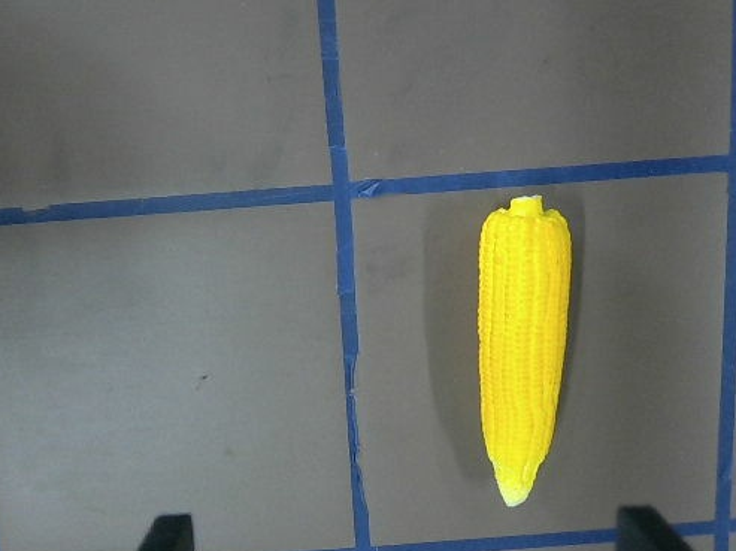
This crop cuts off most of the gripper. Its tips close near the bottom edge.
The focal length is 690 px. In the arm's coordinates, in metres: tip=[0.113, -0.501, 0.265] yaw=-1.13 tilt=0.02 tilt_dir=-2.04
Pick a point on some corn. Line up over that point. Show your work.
Corn: pixel (527, 241)
Spot straight below the gripper: (366, 316)
Gap right in the image: about 0.087 m
Gap up in the image: about 0.047 m
Image right, in the arm's axes = (cos(yaw), sin(yaw)) = (cos(-1.13), sin(-1.13)) = (0.427, -0.904)
Image up, in the arm's axes = (-sin(yaw), cos(yaw)) = (0.904, 0.427)
Move = gap right * image right + gap up * image up = 0.087 * (0.427, -0.904) + 0.047 * (0.904, 0.427) = (0.080, -0.059) m
Target = tip + move = (0.113, -0.501) + (0.080, -0.059) = (0.193, -0.560) m
Distance to move = sqrt(0.080^2 + (-0.059)^2) = 0.099 m
Lined up to begin with (within 0.02 m)? 0.099 >= 0.02, so no
